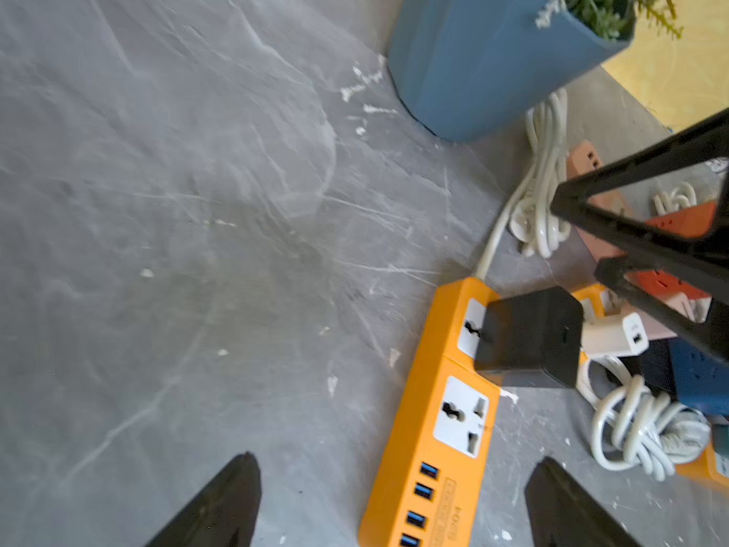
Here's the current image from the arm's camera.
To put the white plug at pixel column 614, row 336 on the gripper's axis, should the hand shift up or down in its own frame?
Down
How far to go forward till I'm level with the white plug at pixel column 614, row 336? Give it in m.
0.143 meters
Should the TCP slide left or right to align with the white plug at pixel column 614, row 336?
Right
